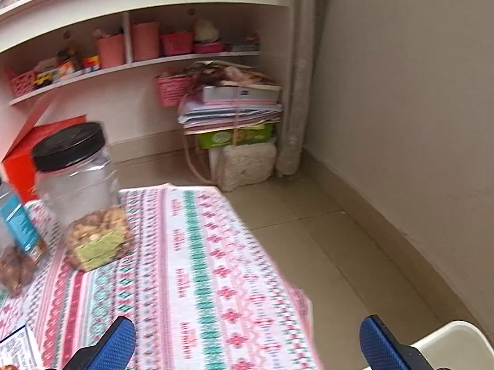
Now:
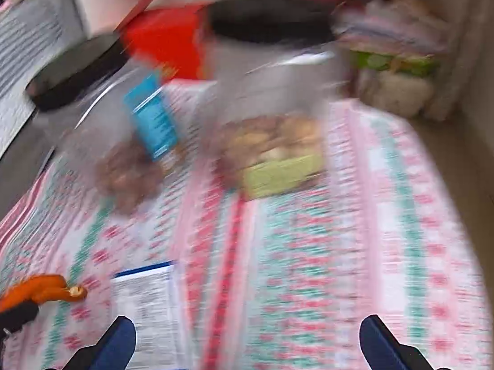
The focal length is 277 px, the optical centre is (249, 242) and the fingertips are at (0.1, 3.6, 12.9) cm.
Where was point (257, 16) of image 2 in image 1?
[56, 147]
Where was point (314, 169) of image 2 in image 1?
[121, 240]
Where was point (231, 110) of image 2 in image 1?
[67, 213]
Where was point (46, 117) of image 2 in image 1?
out of view
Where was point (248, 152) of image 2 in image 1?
[80, 239]
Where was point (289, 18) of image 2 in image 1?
[74, 144]
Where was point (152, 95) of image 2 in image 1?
[16, 208]
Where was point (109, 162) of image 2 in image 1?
[1, 261]
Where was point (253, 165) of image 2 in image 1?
[79, 245]
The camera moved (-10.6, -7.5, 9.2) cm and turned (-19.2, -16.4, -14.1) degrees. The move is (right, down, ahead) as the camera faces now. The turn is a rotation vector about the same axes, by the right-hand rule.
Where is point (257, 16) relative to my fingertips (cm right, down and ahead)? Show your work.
In image 1: (56, 147)
Lens distortion: too large to triangulate
Depth by eye ≈ 12.0 cm
Right of the camera ≈ 0.4 cm
Down from the camera ≈ -13.1 cm
Offset = (right, down, depth) − fingertips = (0.4, -13.1, 12.0) − (0.1, 3.6, 12.9) = (0.3, -16.7, -0.9) cm
If I closed now, would that point be between the fingertips? no
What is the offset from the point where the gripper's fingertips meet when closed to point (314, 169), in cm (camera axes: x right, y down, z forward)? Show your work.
In image 1: (121, 240)
Lens distortion: too large to triangulate
Depth by eye ≈ 23.6 cm
Right of the camera ≈ 5.8 cm
Down from the camera ≈ -6.6 cm
Offset = (right, down, depth) − fingertips = (5.8, -6.6, 23.6) − (0.1, 3.6, 12.9) = (5.7, -10.2, 10.7) cm
If I closed now, would that point be between the fingertips? no
